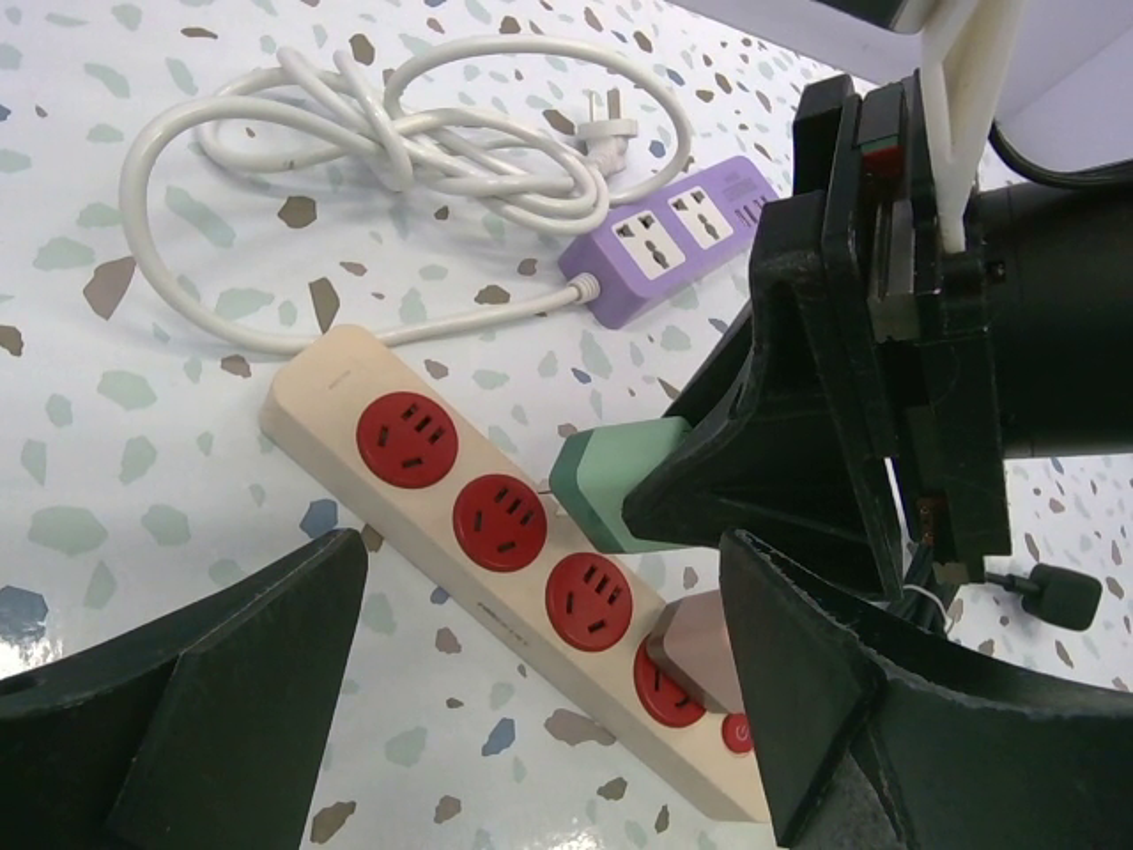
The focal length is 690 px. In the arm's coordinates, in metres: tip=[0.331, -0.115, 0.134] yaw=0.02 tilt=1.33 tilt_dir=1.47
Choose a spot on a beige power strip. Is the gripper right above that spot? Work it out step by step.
Beige power strip: pixel (321, 415)
Spot straight below the gripper: (394, 637)
Gap right in the picture: about -0.041 m
Gap up in the picture: about 0.066 m
Picture right, in the arm's axes = (cos(yaw), sin(yaw)) = (cos(0.02), sin(0.02)) = (1.000, 0.020)
Picture up, in the arm's axes = (-sin(yaw), cos(yaw)) = (-0.020, 1.000)
Move = gap right * picture right + gap up * picture up = -0.041 * (1.000, 0.020) + 0.066 * (-0.020, 1.000) = (-0.042, 0.065) m
Goal = tip + move = (0.331, -0.115) + (-0.042, 0.065) = (0.289, -0.050) m
Distance to move = sqrt((-0.042)^2 + 0.065^2) = 0.077 m
Lined up (within 0.02 m)? 0.077 >= 0.02, so no
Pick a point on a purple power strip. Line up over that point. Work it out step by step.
Purple power strip: pixel (655, 247)
Spot straight below the gripper: (394, 637)
Gap right in the picture: about 0.101 m
Gap up in the picture: about 0.196 m
Picture right, in the arm's axes = (cos(yaw), sin(yaw)) = (cos(0.02), sin(0.02)) = (1.000, 0.020)
Picture up, in the arm's axes = (-sin(yaw), cos(yaw)) = (-0.020, 1.000)
Move = gap right * picture right + gap up * picture up = 0.101 * (1.000, 0.020) + 0.196 * (-0.020, 1.000) = (0.097, 0.198) m
Goal = tip + move = (0.331, -0.115) + (0.097, 0.198) = (0.428, 0.083) m
Distance to move = sqrt(0.097^2 + 0.198^2) = 0.220 m
Lined up already (within 0.02 m)? 0.220 >= 0.02, so no
